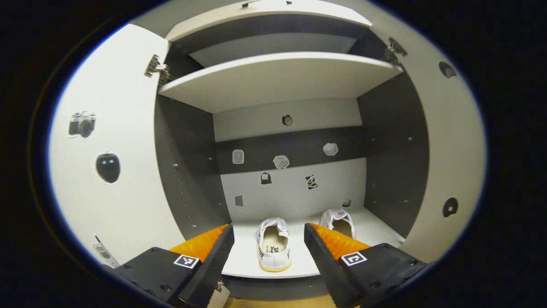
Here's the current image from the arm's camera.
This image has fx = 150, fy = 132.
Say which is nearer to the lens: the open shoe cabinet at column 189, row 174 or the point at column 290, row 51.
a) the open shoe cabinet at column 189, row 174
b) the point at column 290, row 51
a) the open shoe cabinet at column 189, row 174
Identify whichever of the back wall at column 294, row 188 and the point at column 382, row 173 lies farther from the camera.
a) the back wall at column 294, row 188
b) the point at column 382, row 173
a) the back wall at column 294, row 188
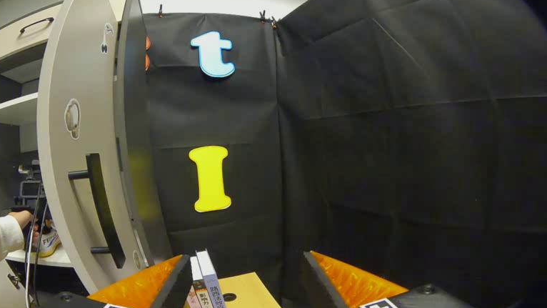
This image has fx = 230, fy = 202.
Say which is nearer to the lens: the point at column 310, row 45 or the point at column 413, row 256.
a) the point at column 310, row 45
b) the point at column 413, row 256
b) the point at column 413, row 256
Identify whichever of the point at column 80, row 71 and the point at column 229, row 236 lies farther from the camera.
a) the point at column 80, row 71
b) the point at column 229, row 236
b) the point at column 229, row 236
